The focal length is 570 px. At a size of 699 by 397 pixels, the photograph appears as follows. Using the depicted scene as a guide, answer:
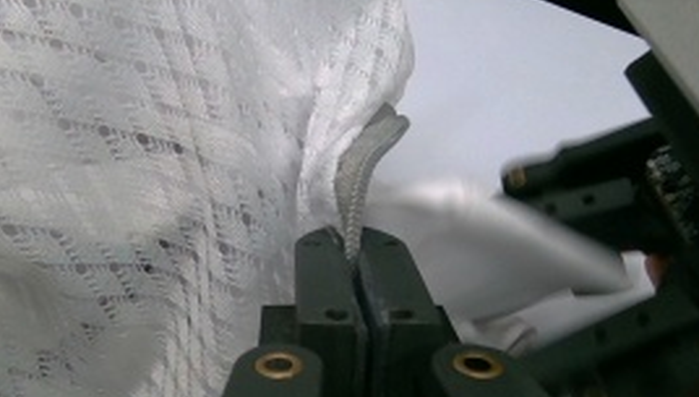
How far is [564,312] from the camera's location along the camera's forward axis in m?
0.226

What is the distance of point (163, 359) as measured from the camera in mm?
153

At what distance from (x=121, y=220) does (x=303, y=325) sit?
88 mm

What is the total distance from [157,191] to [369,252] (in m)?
0.076

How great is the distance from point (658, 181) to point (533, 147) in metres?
0.148

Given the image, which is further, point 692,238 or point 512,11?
point 512,11

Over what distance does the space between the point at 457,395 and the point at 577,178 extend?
13.0 cm

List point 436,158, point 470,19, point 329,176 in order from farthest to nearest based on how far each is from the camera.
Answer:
point 470,19
point 436,158
point 329,176

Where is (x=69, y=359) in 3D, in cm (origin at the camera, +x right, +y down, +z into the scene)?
(-7.8, 4.5, 14.7)

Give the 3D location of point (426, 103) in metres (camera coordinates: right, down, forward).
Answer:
(0.040, -0.051, 0.317)

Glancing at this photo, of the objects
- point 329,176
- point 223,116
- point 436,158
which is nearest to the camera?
point 329,176

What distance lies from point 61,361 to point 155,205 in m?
0.051

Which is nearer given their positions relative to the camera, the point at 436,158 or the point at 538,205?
the point at 538,205

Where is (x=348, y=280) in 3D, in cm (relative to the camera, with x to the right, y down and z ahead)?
(0.0, 1.4, 9.3)

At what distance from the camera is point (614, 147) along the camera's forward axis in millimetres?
175

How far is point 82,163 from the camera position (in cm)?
15.0

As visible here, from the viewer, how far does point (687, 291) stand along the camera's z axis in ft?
0.461

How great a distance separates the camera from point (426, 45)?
0.363 meters

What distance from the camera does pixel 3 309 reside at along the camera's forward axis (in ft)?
0.473

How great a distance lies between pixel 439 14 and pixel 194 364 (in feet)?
1.030

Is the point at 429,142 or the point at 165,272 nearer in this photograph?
the point at 165,272

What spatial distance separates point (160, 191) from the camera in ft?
0.500

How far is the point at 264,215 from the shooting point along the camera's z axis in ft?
0.501
